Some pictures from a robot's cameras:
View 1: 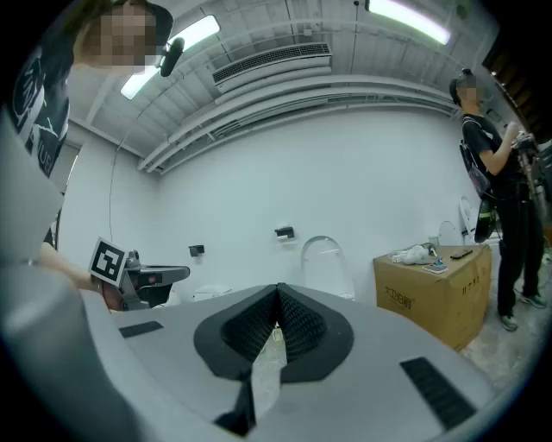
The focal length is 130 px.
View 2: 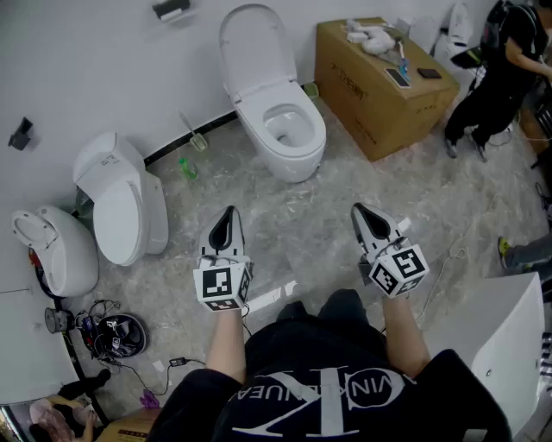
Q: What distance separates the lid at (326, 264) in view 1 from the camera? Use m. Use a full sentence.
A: The depth at the lid at (326, 264) in view 1 is 0.96 m.
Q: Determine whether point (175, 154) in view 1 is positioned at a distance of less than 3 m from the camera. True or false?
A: True
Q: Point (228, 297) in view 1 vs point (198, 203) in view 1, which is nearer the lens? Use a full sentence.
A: Comparing point (228, 297) in view 1 with point (198, 203) in view 1, the nearer to the camera is point (228, 297) in view 1.
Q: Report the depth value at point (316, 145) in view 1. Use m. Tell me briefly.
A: Point (316, 145) in view 1 is at a depth of 1.37 m.
